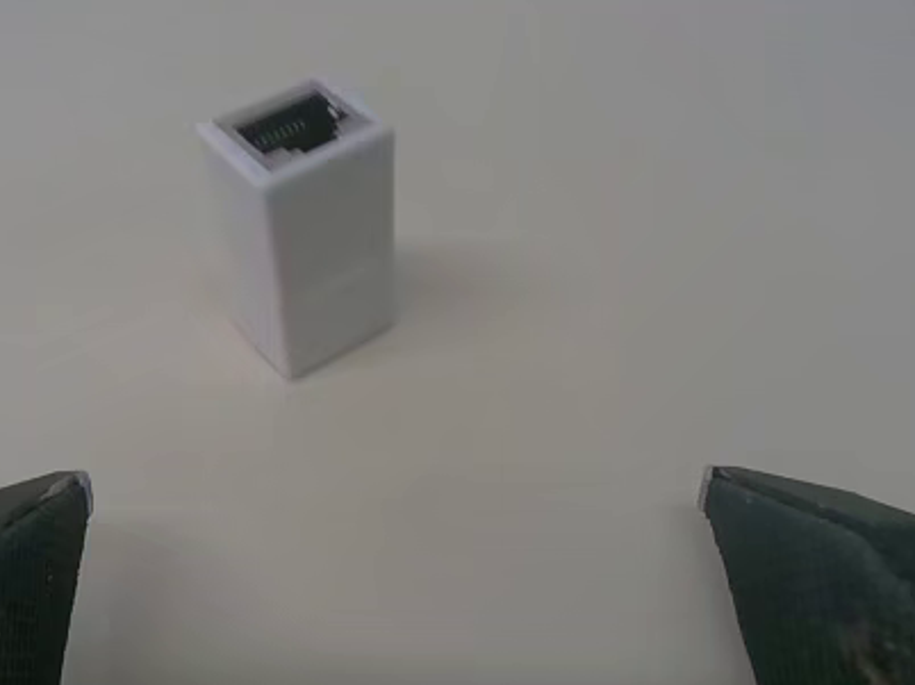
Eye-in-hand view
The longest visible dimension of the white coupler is 0.038 m.
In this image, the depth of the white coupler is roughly 0.109 m.
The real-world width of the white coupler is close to 0.023 m.
